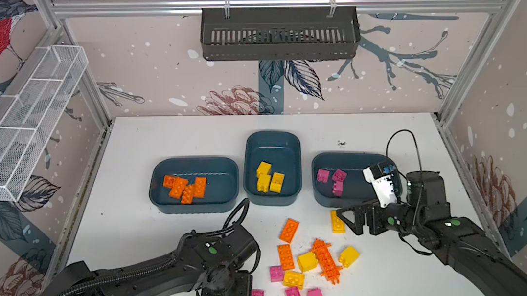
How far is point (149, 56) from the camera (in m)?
1.111
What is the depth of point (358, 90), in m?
1.219
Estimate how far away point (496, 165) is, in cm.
101.2
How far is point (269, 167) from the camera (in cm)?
108.4
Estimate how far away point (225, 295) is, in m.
0.718
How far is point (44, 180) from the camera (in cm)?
95.9
